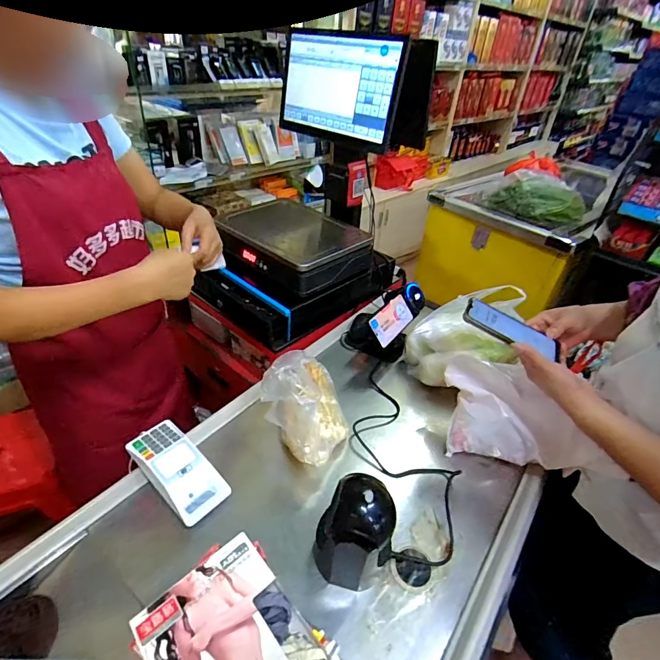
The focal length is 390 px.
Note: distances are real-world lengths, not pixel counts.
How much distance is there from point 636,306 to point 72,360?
3.169 ft

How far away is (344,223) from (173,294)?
65.4cm

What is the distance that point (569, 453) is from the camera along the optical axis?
62.8cm

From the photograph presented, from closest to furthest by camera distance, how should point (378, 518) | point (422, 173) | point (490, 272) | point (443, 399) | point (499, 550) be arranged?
1. point (378, 518)
2. point (499, 550)
3. point (443, 399)
4. point (490, 272)
5. point (422, 173)

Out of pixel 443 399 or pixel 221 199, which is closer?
pixel 443 399

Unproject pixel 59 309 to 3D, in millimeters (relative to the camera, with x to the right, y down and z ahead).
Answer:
(-357, -27, 517)

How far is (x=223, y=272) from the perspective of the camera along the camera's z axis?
979mm

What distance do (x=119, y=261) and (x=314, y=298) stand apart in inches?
16.58

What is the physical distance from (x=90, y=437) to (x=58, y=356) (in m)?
0.171

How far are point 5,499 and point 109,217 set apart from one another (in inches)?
31.93

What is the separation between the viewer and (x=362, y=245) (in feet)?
3.238

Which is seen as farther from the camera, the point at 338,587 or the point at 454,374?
the point at 454,374

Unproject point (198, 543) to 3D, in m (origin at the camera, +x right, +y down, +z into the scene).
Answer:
(-0.195, 0.316, 0.580)

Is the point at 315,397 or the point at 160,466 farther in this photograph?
the point at 315,397

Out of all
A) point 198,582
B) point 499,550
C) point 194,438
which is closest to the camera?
point 198,582

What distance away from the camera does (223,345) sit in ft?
3.843

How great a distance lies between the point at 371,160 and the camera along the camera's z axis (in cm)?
243.0

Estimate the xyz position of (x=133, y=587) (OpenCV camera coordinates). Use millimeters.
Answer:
(-266, 349, 531)

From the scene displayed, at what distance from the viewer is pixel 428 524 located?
0.611m

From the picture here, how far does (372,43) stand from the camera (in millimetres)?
831

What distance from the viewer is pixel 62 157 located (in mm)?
609

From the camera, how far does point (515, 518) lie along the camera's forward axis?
24.86 inches

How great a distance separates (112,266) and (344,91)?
0.639 meters
